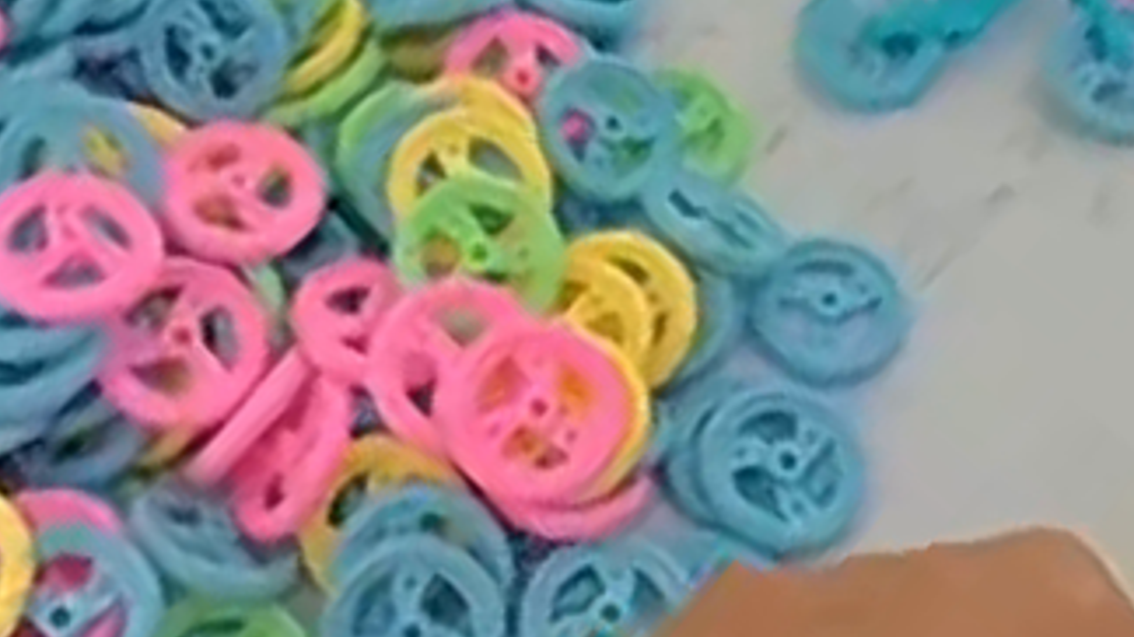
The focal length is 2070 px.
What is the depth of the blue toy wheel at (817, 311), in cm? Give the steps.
Endpoints: (746, 311), (909, 311)
Real size ≈ 3.0 cm
Size in pixels = 909 - 746 = 163 px
Distance from the camera = focal length · real size / size in pixels = 2070 · 3.0 / 163 = 38.1 cm
